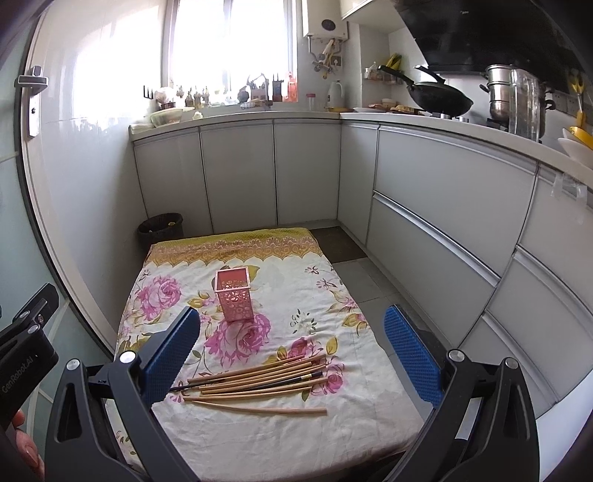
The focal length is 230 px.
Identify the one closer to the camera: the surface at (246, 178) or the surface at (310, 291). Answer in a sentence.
Of the surface at (246, 178) and the surface at (310, 291), the camera is closer to the surface at (310, 291).
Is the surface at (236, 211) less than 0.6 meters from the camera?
no
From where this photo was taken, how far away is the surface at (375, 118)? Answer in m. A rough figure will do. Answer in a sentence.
Along the camera's viewing axis, the surface at (375, 118) is 0.84 meters out.
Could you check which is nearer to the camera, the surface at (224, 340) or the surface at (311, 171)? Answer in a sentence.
Of the two, the surface at (224, 340) and the surface at (311, 171), the one nearest the camera is the surface at (224, 340).
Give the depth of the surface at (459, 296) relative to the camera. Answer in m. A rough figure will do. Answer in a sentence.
The camera sees the surface at (459, 296) at a depth of 0.59 meters.
